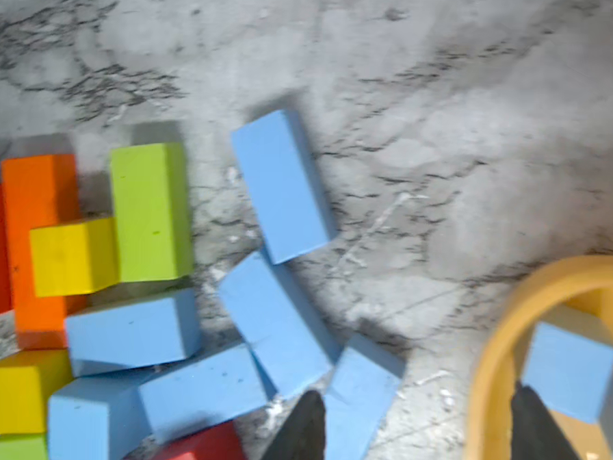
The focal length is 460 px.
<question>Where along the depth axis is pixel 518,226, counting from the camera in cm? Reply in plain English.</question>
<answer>It's 19.1 cm away.</answer>
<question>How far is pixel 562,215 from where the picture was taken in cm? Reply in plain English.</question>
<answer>Depth: 18.3 cm.</answer>
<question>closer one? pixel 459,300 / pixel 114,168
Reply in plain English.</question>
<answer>Pixel 459,300, it seems.</answer>
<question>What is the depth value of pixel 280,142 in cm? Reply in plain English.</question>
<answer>About 21.4 cm.</answer>
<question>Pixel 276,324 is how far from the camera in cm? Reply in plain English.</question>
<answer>Approximately 22.8 cm.</answer>
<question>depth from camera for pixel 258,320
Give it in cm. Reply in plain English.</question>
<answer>About 23.1 cm from the camera.</answer>
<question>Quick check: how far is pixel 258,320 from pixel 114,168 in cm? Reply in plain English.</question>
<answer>~9.7 cm</answer>
